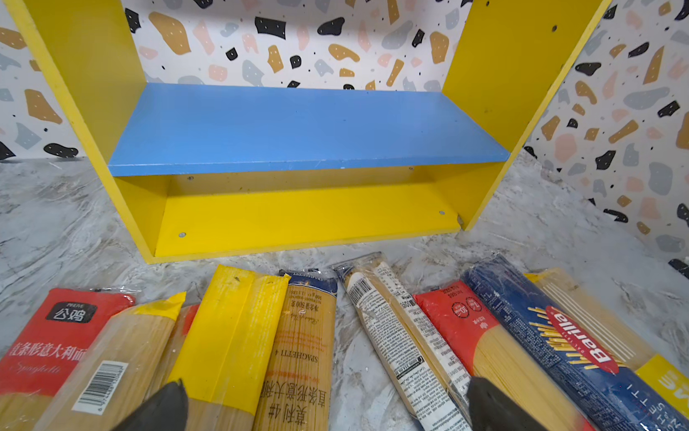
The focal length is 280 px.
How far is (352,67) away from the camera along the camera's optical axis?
591 mm

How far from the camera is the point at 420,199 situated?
20.75 inches

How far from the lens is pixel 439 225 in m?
0.487

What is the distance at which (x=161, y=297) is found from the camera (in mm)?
328

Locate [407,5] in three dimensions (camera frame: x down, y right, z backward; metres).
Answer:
(-0.359, 0.114, -0.555)

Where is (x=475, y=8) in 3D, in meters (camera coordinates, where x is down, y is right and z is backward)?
(-0.293, 0.198, -0.466)

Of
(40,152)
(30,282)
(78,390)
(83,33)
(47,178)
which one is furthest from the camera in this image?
(40,152)

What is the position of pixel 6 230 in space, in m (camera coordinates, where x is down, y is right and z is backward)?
(0.019, -0.471, -0.361)

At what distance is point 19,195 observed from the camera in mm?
408

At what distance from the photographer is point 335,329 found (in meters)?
0.339

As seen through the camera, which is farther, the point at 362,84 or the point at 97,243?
the point at 362,84

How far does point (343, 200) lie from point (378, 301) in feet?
0.661

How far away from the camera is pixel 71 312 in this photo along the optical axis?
0.269 metres

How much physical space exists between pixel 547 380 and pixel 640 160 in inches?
21.77

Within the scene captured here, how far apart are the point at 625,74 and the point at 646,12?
0.097 meters

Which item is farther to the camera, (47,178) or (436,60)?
(436,60)

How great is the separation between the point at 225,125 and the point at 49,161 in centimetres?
39.4

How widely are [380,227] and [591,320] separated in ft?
0.963

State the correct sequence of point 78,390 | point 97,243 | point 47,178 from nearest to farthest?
point 78,390
point 97,243
point 47,178

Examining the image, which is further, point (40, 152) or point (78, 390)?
point (40, 152)

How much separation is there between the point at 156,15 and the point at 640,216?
961 mm

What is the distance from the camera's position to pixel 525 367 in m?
0.312

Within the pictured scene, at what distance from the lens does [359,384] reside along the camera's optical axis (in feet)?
0.973
